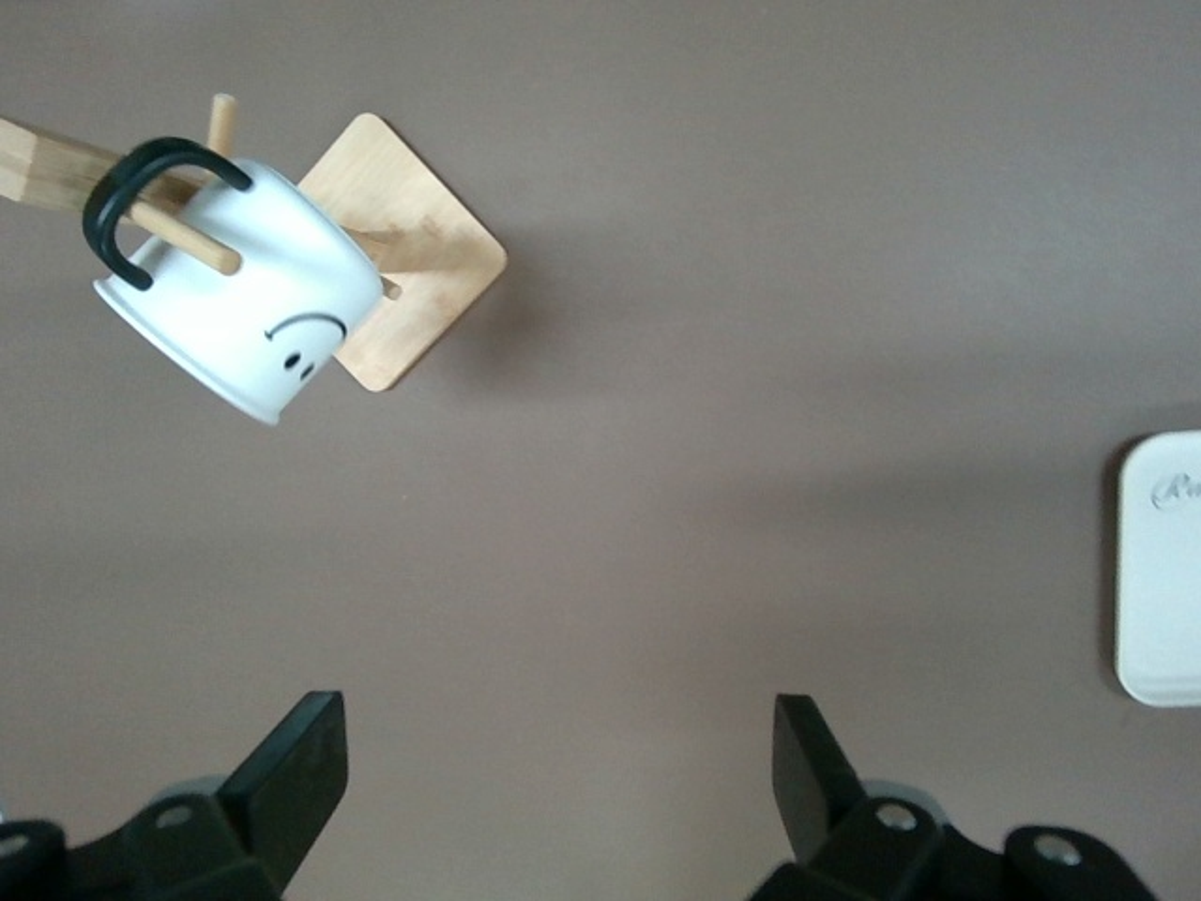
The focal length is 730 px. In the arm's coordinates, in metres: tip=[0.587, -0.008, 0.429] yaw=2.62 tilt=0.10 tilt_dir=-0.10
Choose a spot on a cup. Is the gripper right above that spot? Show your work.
Cup: at (237, 293)
Where the gripper would land: (644, 464)
Gap right in the image: about -0.153 m
Gap up in the image: about 0.114 m
Image right, in the arm's axes = (cos(yaw), sin(yaw)) = (cos(2.62), sin(2.62)) = (-0.867, 0.498)
Image up, in the arm's axes = (-sin(yaw), cos(yaw)) = (-0.498, -0.867)
Move = gap right * image right + gap up * image up = -0.153 * (-0.867, 0.498) + 0.114 * (-0.498, -0.867) = (0.076, -0.175) m
New position = tip + move = (0.587, -0.008) + (0.076, -0.175) = (0.663, -0.183) m
Distance to move = sqrt(0.076^2 + (-0.175)^2) = 0.191 m
Lined up (within 0.02 m)? 0.191 >= 0.02, so no
